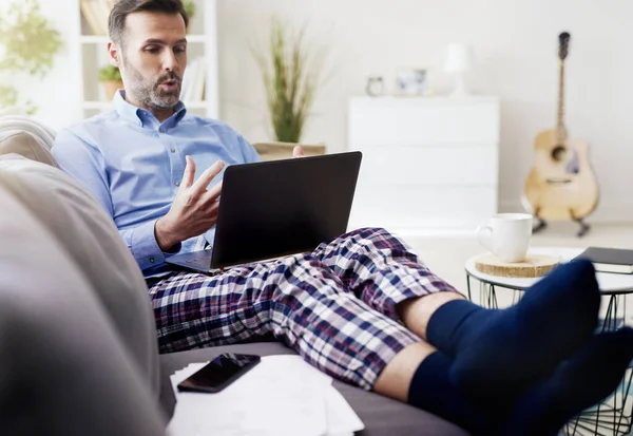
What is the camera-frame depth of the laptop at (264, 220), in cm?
145.5
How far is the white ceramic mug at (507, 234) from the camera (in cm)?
178.7
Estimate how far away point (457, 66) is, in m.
4.496
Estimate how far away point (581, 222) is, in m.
4.453
